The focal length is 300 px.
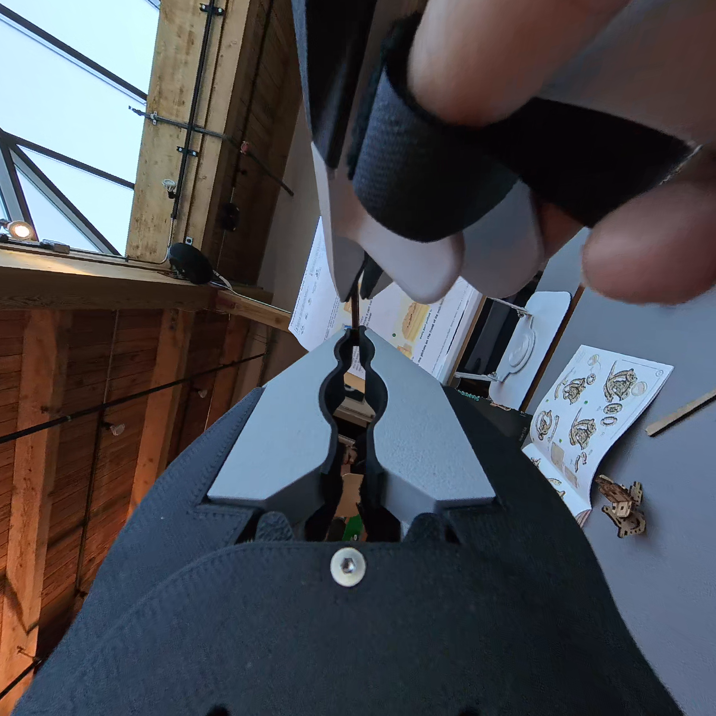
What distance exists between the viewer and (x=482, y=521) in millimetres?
60

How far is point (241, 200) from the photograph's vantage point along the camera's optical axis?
3810mm

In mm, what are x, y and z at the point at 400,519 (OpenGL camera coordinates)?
(11, -40, -75)

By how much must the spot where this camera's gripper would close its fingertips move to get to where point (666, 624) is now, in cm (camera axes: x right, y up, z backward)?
(20.5, -19.1, -4.6)

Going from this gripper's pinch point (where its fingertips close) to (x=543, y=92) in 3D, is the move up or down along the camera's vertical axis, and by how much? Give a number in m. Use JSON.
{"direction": "up", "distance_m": 0.031}

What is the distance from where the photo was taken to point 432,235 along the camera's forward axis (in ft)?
0.203

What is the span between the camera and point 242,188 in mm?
3729

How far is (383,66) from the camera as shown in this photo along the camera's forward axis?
0.169ft

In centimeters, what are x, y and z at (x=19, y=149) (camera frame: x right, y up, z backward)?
(-283.8, 174.6, -251.9)

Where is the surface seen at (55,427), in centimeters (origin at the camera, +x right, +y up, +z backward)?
(-228.8, -52.6, -227.1)

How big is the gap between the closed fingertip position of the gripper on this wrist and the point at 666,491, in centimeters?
27.1

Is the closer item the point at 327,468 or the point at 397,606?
the point at 397,606

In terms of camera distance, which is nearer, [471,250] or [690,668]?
[471,250]

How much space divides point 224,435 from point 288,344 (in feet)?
16.557

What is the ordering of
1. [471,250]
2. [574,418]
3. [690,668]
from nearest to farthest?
[471,250]
[690,668]
[574,418]

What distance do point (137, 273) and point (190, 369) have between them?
1.869 m

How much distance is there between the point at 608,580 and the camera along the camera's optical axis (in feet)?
0.813

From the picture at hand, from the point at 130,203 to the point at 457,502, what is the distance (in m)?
4.342

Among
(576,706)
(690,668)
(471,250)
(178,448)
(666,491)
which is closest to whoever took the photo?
(576,706)

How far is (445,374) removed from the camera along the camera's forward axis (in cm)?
48.9

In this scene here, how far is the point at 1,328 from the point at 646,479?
10.401 ft

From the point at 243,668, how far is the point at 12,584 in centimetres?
431.7

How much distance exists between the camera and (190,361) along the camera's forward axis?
4.012 metres

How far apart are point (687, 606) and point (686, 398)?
5.61 inches

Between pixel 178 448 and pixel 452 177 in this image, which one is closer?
pixel 452 177

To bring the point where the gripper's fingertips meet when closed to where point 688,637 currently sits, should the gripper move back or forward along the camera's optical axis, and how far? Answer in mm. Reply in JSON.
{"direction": "forward", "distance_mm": 33}

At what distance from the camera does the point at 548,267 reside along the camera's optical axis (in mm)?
578
